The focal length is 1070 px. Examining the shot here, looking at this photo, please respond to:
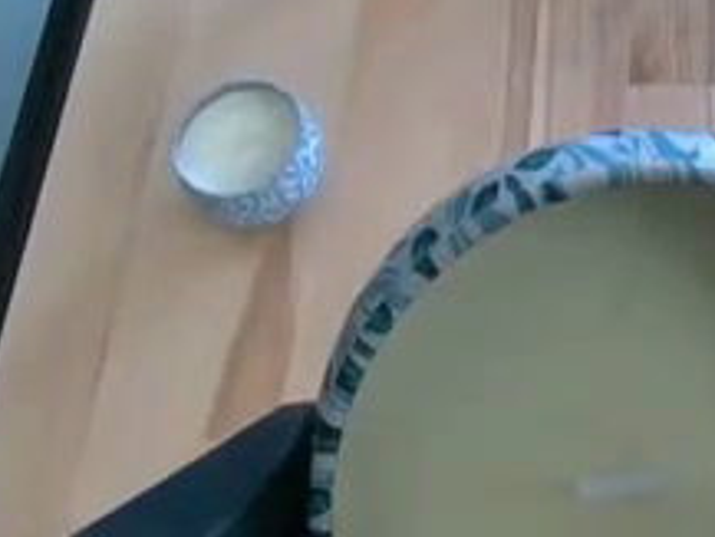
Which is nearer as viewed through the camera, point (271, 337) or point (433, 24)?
point (271, 337)

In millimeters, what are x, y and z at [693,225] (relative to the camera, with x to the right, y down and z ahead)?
(27, -3, 84)

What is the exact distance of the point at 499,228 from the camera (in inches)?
3.38

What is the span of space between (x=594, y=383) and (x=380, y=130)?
1.377 feet

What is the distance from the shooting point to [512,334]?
0.293 feet

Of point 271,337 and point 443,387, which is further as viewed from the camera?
point 271,337

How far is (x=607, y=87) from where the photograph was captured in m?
0.481

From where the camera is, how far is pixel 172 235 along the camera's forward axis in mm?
507

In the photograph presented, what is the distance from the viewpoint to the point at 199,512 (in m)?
0.082

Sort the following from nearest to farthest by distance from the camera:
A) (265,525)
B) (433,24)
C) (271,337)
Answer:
(265,525) → (271,337) → (433,24)

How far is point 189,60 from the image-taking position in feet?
1.792

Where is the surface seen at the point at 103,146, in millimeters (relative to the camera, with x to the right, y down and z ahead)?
(-117, -58, 538)

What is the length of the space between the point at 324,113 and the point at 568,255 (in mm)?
434

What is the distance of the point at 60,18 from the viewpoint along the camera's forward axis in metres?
0.578

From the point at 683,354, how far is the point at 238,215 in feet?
1.316

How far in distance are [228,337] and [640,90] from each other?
21.4cm

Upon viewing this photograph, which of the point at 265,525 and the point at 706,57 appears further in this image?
the point at 706,57

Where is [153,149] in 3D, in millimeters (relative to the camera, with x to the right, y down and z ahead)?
(-93, -56, 530)

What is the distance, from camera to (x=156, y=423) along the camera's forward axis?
1.548ft

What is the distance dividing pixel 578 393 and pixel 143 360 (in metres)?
0.410

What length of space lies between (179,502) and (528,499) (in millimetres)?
30

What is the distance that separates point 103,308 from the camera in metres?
0.501

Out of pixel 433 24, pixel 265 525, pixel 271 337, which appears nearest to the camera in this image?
pixel 265 525
